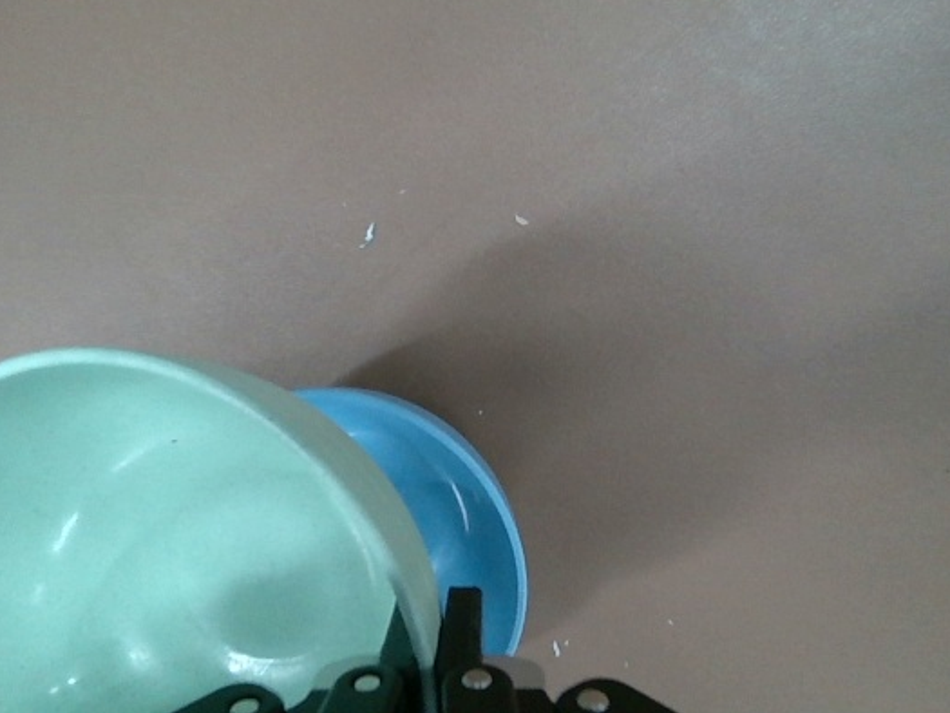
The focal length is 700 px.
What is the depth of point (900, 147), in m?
0.23
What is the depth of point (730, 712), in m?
0.28
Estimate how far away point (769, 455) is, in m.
0.26
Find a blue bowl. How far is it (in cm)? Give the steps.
Position in the image: (451, 493)
Endpoints: (366, 391), (523, 619)
Span in pixels = sqrt((523 - 366)^2 + (619 - 391)^2) = 277 px
Actual span ≈ 9.8 cm
Depth = focal length * actual span / span in pixels = 700 * 9.8 / 277 = 24.8 cm
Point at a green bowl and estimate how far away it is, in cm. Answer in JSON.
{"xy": [142, 531], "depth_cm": 18.8}
